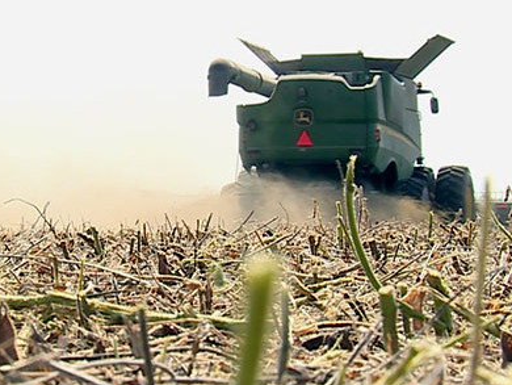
The distance from the camera to the green stalk in foreground at column 356, row 227 is 1.74 m.
